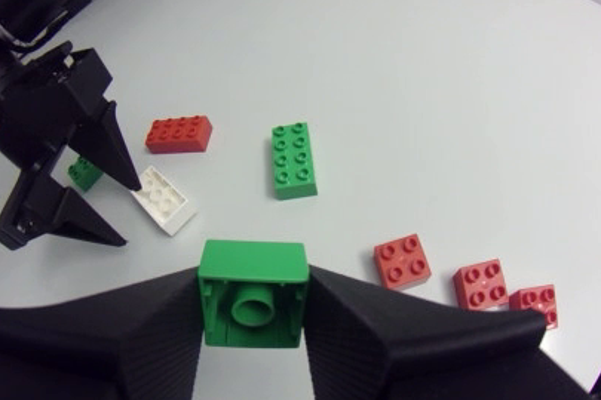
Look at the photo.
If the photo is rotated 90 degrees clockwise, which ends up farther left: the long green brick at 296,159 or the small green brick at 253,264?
the small green brick
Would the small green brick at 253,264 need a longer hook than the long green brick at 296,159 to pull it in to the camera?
no
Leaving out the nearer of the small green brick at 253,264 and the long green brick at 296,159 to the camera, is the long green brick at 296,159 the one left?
yes
